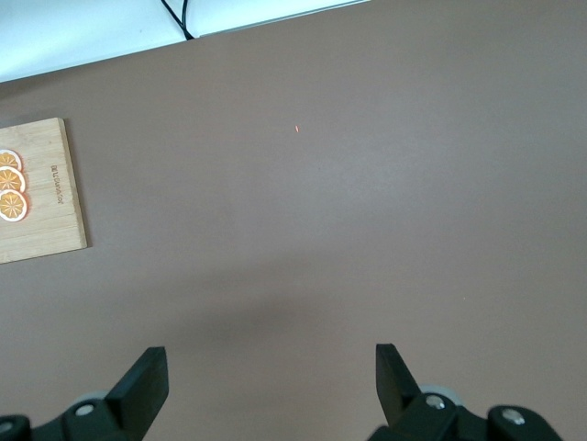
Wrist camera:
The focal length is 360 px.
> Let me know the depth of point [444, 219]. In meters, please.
0.611
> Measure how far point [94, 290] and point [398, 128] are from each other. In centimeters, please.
62.1
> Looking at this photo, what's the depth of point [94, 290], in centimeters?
65.1
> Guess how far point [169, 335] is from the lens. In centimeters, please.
64.6
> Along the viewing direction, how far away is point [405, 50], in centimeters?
60.6
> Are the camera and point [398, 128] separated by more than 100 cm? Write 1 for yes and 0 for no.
0
